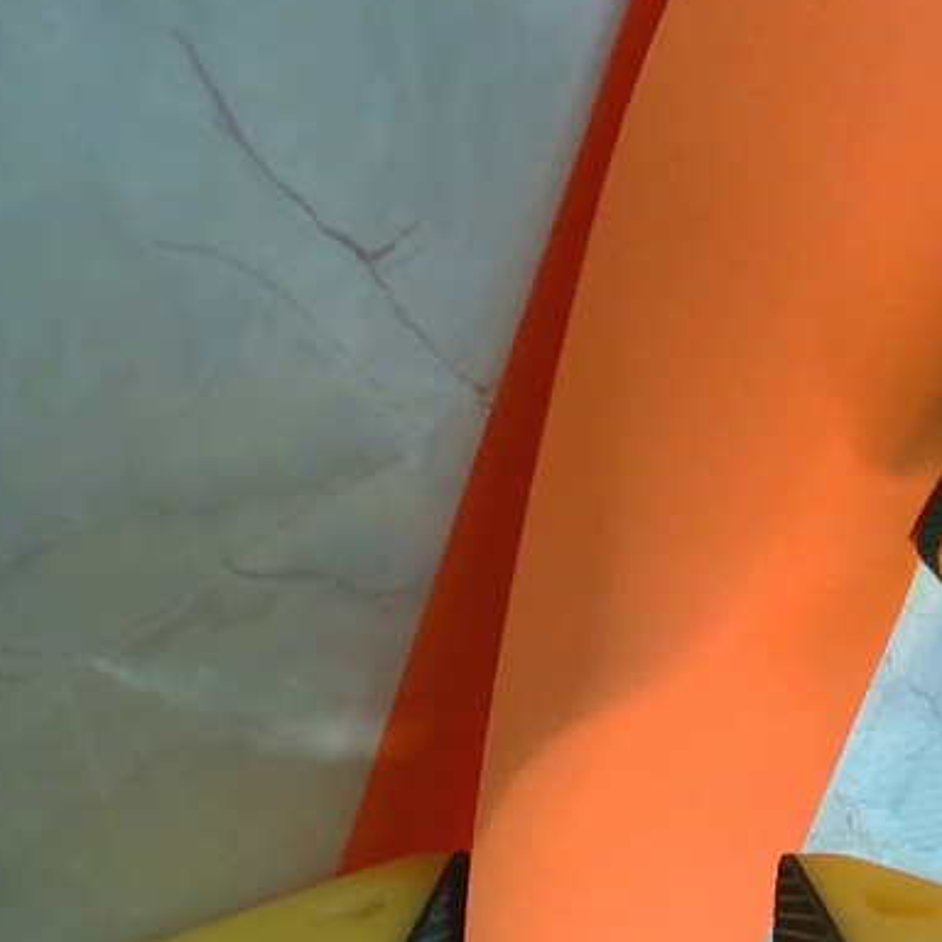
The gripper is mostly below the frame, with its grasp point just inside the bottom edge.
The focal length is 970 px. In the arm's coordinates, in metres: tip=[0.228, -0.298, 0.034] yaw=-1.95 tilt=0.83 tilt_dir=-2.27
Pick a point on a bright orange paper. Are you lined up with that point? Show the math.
Bright orange paper: pixel (884, 148)
Going straight down, the gripper lands at: (513, 805)
Error right in the picture: about 0.050 m
Error up in the picture: about 0.056 m
Picture right, in the arm's axes = (cos(yaw), sin(yaw)) = (cos(-1.95), sin(-1.95)) = (-0.370, -0.929)
Picture up, in the arm's axes = (-sin(yaw), cos(yaw)) = (0.929, -0.370)
Move = error right * picture right + error up * picture up = 0.050 * (-0.370, -0.929) + 0.056 * (0.929, -0.370) = (0.034, -0.067) m
Target = tip + move = (0.228, -0.298) + (0.034, -0.067) = (0.262, -0.365) m
Length of the move = sqrt(0.034^2 + (-0.067)^2) = 0.075 m
Lined up (within 0.02 m)? 0.075 >= 0.02, so no
